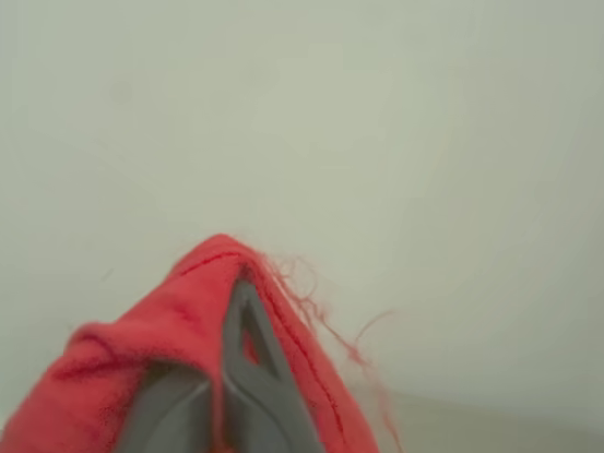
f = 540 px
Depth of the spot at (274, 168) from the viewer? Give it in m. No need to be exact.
~0.69 m
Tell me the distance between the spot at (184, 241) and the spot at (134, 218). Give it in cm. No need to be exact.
~7 cm
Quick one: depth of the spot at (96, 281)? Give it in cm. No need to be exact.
~68 cm
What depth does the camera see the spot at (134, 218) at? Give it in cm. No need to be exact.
~67 cm
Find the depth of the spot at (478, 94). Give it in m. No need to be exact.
~0.71 m
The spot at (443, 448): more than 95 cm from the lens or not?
no
